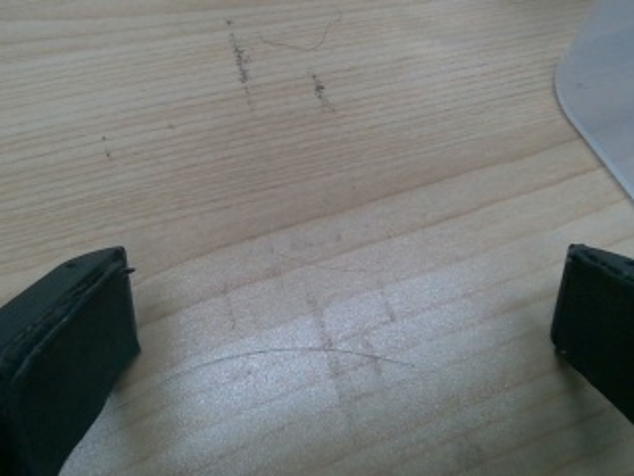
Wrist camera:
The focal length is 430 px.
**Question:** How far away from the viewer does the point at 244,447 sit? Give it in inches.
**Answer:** Somewhere near 3.5in.

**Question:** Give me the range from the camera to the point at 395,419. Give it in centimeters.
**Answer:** Somewhere near 9.3cm.

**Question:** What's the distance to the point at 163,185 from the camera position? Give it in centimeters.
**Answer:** Estimated at 11.7cm.

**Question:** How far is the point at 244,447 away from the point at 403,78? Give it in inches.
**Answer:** I'd say 4.4in.

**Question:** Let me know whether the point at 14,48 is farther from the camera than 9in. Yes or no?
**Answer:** No.

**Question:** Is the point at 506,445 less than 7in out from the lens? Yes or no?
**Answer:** Yes.

